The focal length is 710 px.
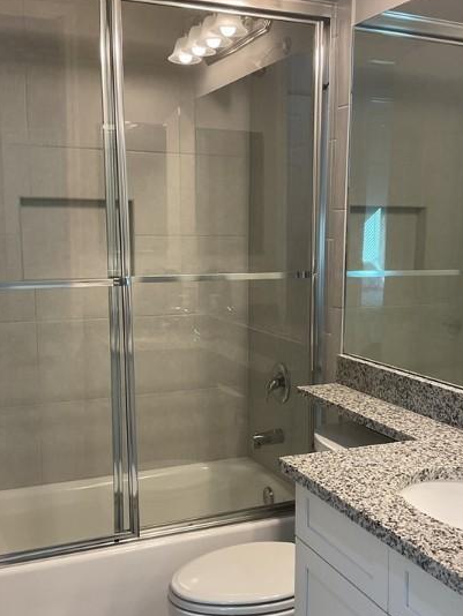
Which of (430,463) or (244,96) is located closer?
(430,463)

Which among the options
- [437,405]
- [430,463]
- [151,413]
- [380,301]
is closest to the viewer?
[430,463]

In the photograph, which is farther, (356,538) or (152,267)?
(152,267)

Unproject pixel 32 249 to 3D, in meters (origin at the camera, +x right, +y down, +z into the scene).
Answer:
(-0.76, -0.22, 2.76)

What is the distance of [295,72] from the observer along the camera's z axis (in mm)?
2585

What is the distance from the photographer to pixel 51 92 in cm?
261

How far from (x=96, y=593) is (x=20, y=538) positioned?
36 cm

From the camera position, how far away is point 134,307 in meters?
2.53

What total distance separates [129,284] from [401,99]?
105cm

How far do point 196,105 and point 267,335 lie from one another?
905 mm

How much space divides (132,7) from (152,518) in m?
1.69

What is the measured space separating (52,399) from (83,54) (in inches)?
51.4

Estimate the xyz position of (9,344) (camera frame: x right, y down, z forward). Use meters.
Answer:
(-0.86, 0.14, 2.79)

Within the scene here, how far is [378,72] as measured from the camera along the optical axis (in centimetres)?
228

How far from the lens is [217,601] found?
179 centimetres

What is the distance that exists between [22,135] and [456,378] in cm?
176

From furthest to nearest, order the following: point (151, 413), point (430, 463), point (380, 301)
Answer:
point (151, 413), point (380, 301), point (430, 463)

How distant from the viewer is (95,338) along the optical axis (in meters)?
2.73

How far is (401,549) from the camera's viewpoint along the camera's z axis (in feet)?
3.90

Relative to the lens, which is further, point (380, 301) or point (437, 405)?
point (380, 301)

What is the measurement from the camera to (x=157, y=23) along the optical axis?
7.86 ft

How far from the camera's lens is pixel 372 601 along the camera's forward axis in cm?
132

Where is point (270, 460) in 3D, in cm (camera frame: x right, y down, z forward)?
(15, 60, 276)
